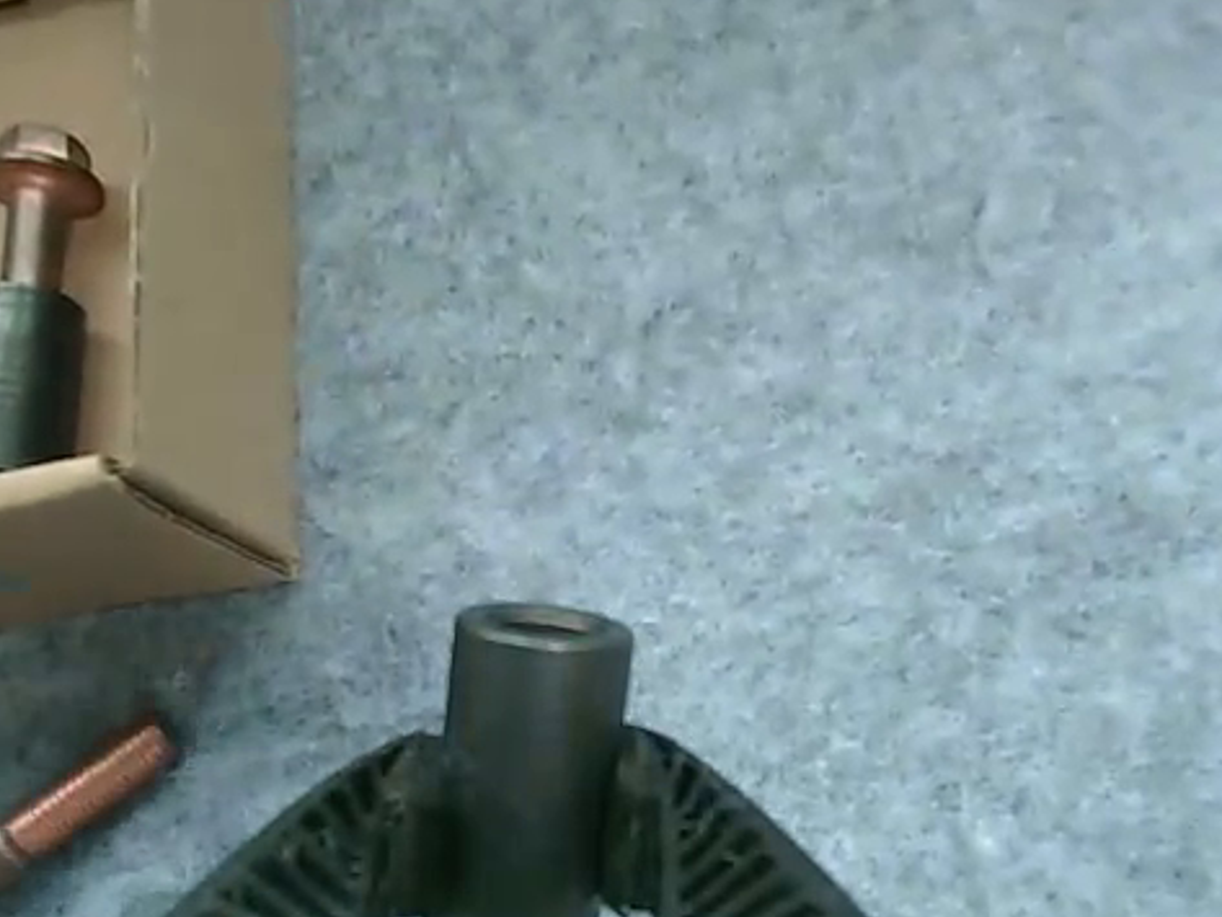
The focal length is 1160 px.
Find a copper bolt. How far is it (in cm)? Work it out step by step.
Location: (37, 171)
Endpoints: (26, 125), (61, 270)
Apparent size = √((61 - 26)² + (270 - 125)²) = 149 px
Real size ≈ 2.6 cm
Depth = focal length · real size / apparent size = 1160 · 2.6 / 149 = 20.2 cm
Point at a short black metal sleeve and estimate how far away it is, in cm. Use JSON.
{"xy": [27, 347], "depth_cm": 19.7}
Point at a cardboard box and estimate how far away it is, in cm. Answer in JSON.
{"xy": [145, 50], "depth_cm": 16.5}
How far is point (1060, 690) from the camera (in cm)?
16.5
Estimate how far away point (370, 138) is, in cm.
21.5
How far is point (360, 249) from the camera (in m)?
0.209
